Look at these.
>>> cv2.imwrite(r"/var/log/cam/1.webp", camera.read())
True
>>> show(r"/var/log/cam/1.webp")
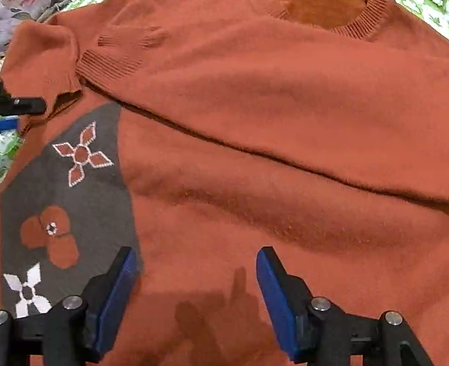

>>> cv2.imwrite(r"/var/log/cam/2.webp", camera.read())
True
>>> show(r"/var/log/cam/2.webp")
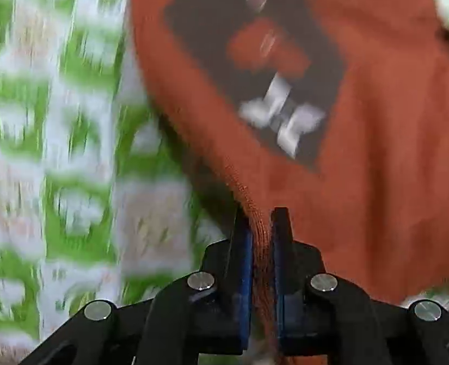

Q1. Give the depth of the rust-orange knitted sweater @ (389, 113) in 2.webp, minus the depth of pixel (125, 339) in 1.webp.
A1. 12.4 cm

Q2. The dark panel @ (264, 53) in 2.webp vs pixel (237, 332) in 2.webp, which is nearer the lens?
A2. Pixel (237, 332) in 2.webp

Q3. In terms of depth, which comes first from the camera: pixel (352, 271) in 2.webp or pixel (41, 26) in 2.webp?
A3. Pixel (41, 26) in 2.webp

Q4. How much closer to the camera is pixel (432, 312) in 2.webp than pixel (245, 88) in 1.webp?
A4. 13.3 cm

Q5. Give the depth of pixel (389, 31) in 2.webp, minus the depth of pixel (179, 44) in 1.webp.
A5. 9.1 cm

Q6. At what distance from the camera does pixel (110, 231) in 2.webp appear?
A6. Around 16.7 cm

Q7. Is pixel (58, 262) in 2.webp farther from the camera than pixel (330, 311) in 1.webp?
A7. Yes

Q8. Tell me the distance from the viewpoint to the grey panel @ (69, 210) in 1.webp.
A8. Around 18.4 cm

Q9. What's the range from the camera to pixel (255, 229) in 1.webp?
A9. Around 16.8 cm

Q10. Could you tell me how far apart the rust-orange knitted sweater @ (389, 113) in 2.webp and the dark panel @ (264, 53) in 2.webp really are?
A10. Around 12.9 cm

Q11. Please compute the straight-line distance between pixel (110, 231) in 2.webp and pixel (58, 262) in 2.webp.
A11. Around 3.3 cm

